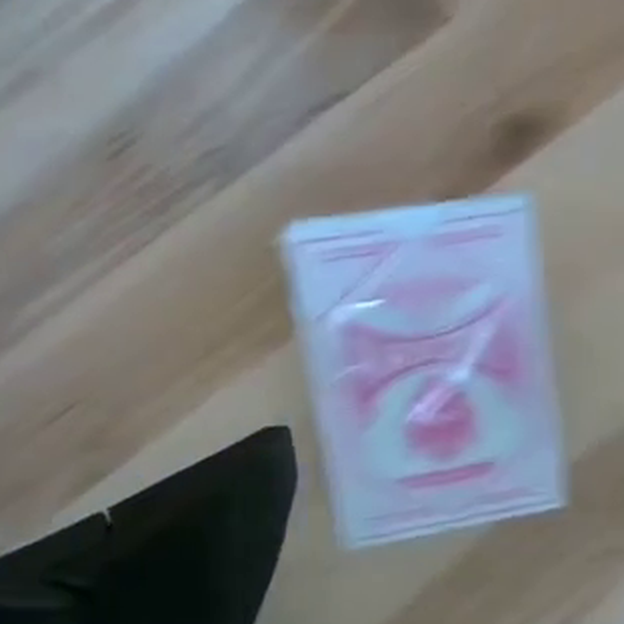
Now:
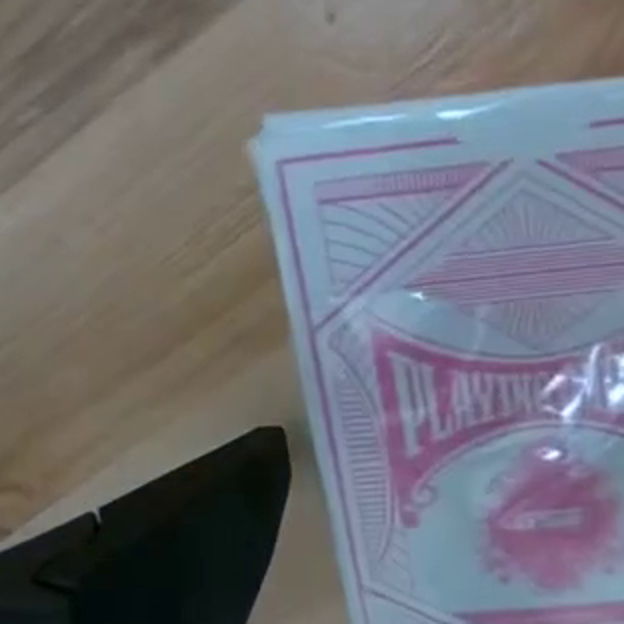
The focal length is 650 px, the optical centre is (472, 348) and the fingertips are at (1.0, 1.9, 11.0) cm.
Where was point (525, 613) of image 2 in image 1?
[428, 475]
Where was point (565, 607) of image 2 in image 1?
[449, 470]
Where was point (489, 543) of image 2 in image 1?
[407, 435]
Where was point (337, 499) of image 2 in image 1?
[331, 419]
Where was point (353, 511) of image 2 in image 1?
[336, 422]
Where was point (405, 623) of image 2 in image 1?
[365, 489]
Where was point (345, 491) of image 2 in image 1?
[331, 410]
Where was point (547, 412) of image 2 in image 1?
[433, 361]
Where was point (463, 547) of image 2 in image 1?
[394, 439]
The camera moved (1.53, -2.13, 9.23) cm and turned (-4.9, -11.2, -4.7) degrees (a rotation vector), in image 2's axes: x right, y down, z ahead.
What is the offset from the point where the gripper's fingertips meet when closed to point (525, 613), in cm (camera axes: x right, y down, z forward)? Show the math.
Same point in image 1: (428, 475)
Lens distortion: small
Without the rotation = (428, 475) rotated by (4.9, 11.2, 4.7) degrees = (547, 420)
Shift in y = 420 − 613 = -193 px
Pixels from centre = 420 − 348 = 72 px
Depth = (focal length × move down − pixels from centre × move ahead) / shift = (650 × (-2.13) − 72 × 9.23) / (-193) = (-1384.5 − 664.56) / (-193) = -2049.06 / (-193) = 10.6 cm
Right of the camera = (x − centre x) × depth / focal length = (525 − 472) × 10.6 / 650 = 0.9 cm
Down from the camera = (y − centre y) × depth / focal length = (613 − 348) × 10.6 / 650 = 4.3 cm
Offset = (right, down, depth) − fingertips = (0.9, 4.3, 10.6) − (1.0, 1.9, 11.0) = (-0.1, 2.4, -0.4) cm
Between the fingers? no
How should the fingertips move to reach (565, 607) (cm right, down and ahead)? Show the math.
Same point in image 1: (449, 470)
Lens distortion: small
Without the rotation = (449, 470) rotated by (4.9, 11.2, 4.7) degrees = (569, 417)
Shift in y = 417 − 607 = -190 px
Pixels from centre = 417 − 348 = 69 px
Depth = (focal length × move down − pixels from centre × move ahead) / shift = (650 × (-2.13) − 69 × 9.23) / (-190) = (-1384.5 − 636.87) / (-190) = -2021.37 / (-190) = 10.6 cm
Right of the camera = (x − centre x) × depth / focal length = (565 − 472) × 10.6 / 650 = 1.5 cm
Down from the camera = (y − centre y) × depth / focal length = (607 − 348) × 10.6 / 650 = 4.2 cm
Offset = (right, down, depth) − fingertips = (1.5, 4.2, 10.6) − (1.0, 1.9, 11.0) = (0.5, 2.3, -0.4) cm
Between the fingers? no
